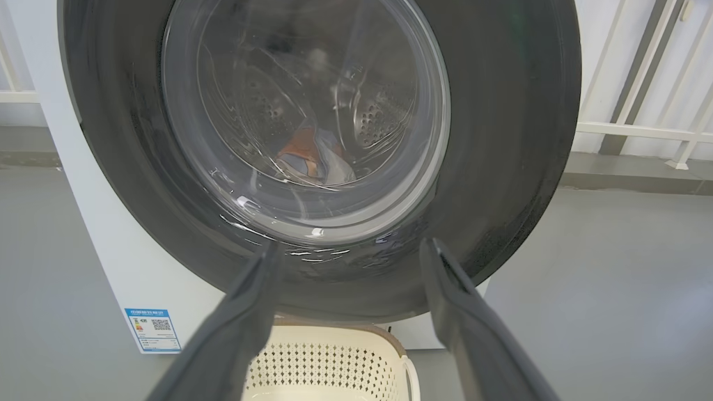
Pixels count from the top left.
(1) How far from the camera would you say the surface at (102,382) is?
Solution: about 20.3 in
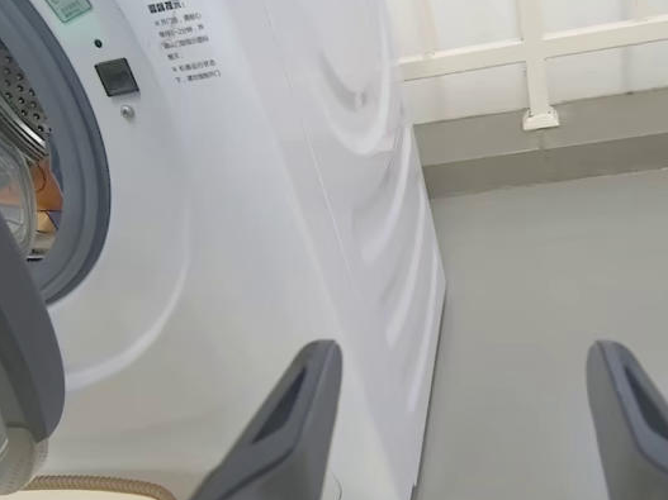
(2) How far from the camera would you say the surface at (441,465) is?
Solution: about 23.6 in
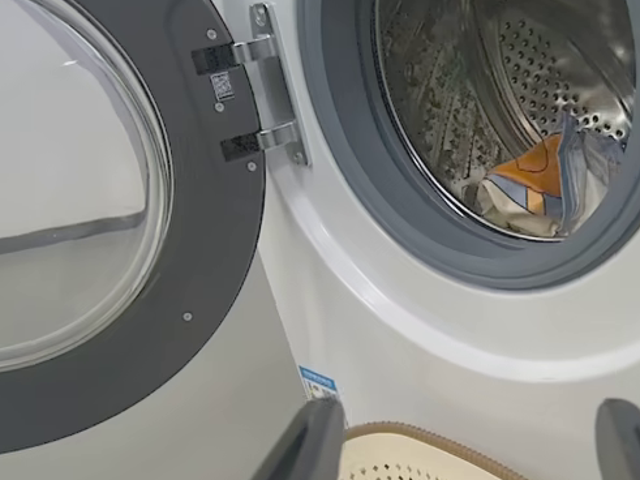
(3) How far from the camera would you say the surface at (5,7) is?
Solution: about 17.6 in
